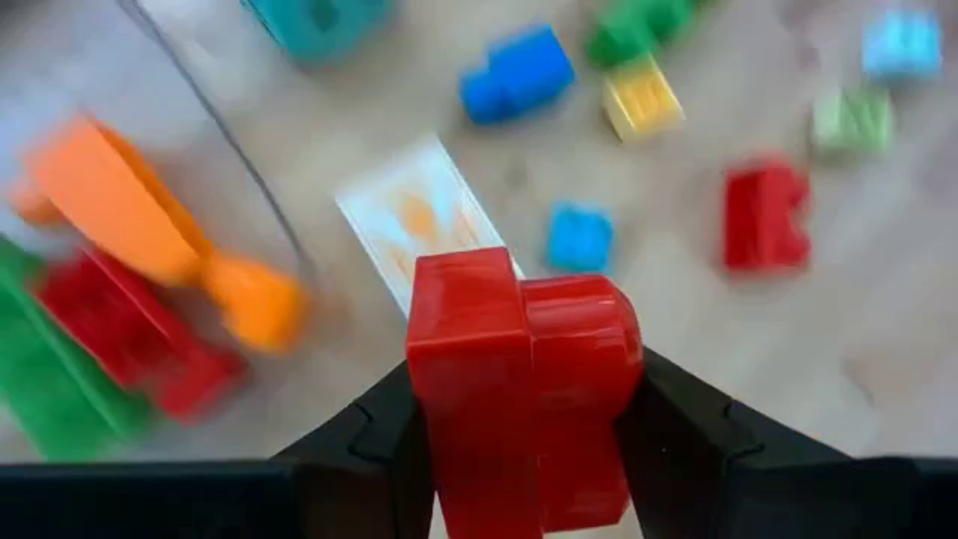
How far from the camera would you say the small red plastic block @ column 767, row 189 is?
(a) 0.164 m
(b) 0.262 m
(b)
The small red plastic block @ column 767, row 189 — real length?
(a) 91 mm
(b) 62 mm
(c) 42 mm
(b)
